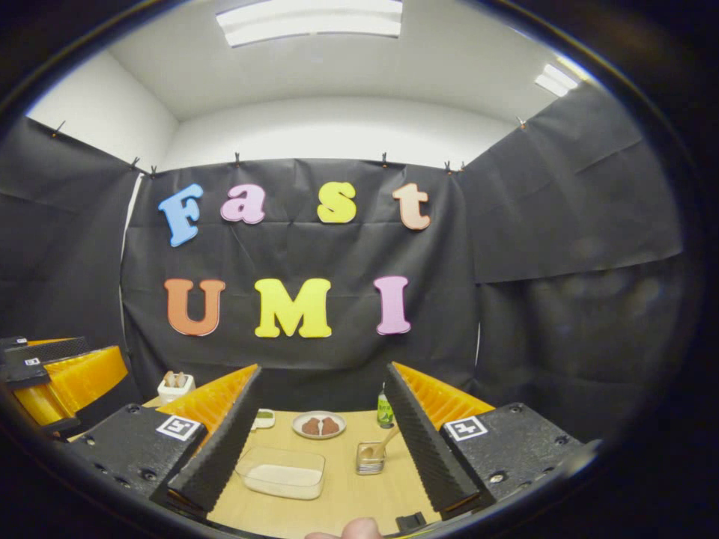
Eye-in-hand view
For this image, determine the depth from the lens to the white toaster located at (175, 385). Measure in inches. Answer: Approximately 22.7 inches.
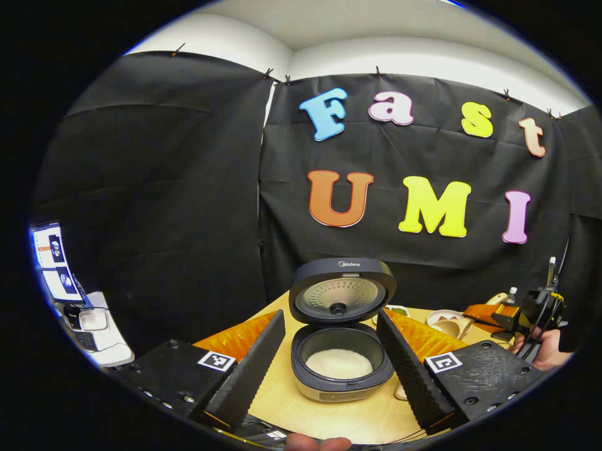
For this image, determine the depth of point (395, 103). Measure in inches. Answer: Approximately 26.7 inches.
